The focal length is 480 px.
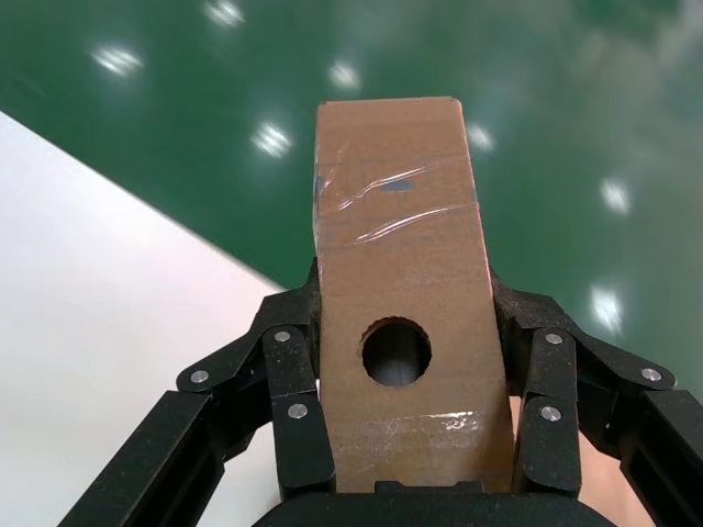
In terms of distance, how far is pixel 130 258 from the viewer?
2.418 ft

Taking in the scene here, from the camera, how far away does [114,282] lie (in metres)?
0.709

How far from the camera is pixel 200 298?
0.726 meters

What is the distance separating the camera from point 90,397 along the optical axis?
61.4cm

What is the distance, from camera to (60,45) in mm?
915

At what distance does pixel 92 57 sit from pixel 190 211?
388mm

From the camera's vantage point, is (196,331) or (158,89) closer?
(196,331)

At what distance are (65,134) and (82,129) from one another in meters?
0.029

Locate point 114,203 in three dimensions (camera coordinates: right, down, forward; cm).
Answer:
(-37.8, -9.6, 78.3)

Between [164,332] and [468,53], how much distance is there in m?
0.745

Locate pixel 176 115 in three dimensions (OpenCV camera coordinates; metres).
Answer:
(-0.319, -0.269, 0.889)

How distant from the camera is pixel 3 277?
67.6 cm

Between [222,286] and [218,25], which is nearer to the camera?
[222,286]

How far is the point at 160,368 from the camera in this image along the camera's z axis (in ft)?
2.159

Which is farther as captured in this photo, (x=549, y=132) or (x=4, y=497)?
(x=549, y=132)

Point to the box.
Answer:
(399, 275)

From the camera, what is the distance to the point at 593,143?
0.849 m

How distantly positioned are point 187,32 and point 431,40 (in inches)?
18.45
